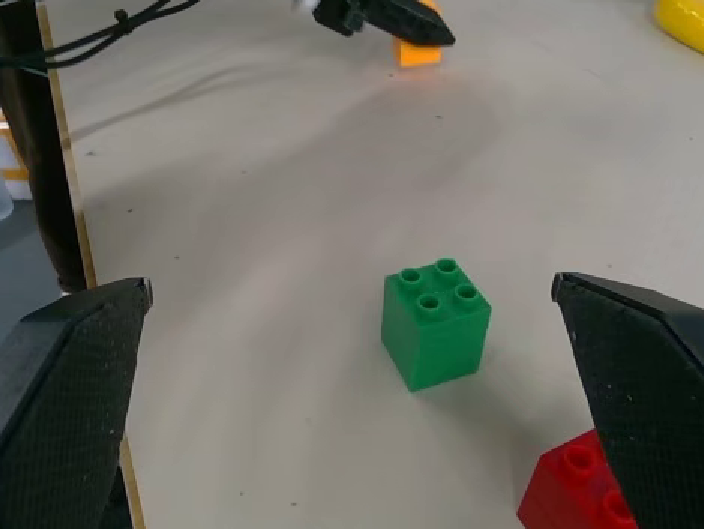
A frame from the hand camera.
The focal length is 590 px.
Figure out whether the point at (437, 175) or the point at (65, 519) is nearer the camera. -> the point at (65, 519)
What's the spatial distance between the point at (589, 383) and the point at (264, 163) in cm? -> 30.9cm
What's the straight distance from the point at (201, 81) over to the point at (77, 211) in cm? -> 17.1cm
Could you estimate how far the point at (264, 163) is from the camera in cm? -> 37.7cm
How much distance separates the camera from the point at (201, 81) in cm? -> 46.1cm
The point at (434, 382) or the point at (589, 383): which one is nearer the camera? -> the point at (589, 383)
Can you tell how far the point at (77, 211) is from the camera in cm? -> 33.9cm
